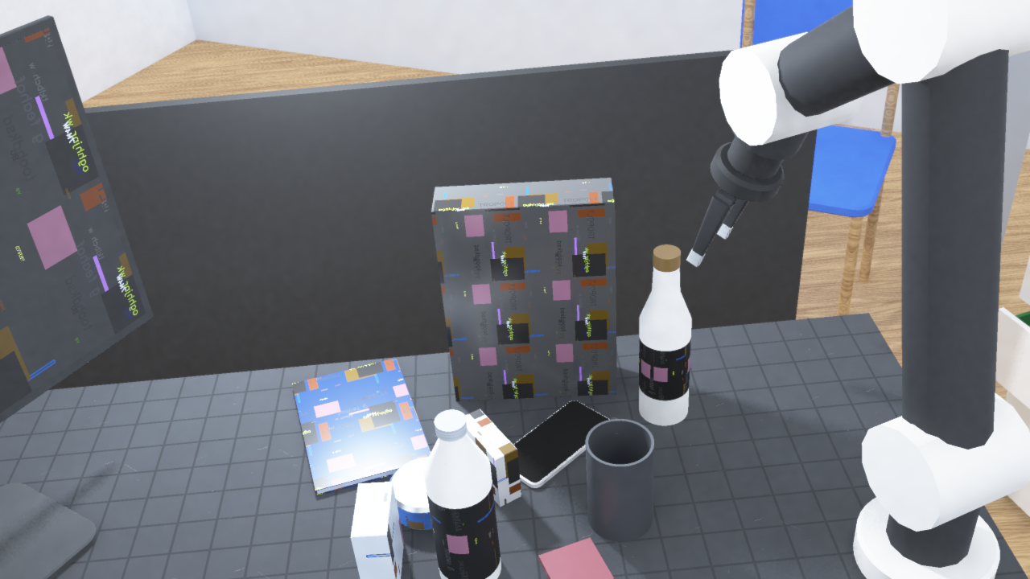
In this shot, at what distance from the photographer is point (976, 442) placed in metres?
0.913

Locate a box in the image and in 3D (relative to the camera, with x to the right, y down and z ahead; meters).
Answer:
[497,457], at (-0.019, 0.181, 1.102)

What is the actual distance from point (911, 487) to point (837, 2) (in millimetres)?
1889

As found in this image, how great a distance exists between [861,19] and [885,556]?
0.524 metres

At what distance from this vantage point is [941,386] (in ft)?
2.931

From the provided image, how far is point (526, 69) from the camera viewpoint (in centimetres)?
149.4

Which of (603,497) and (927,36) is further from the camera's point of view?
(603,497)

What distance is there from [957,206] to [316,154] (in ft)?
3.199

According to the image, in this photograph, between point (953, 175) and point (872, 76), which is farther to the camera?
point (872, 76)

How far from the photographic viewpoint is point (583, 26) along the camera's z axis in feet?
13.039

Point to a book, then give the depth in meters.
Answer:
(358, 425), 1.255 meters

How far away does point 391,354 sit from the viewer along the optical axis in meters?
1.756

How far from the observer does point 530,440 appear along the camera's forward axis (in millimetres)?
1215

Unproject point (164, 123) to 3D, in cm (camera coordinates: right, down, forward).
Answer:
(-51.1, -24.2, 148.7)

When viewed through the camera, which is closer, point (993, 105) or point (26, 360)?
point (993, 105)

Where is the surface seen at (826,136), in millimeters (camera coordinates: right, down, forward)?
(818, -403, 2684)

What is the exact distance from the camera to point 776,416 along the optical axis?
1.232 meters

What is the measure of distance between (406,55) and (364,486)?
359.5cm

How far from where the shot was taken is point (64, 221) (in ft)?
3.572
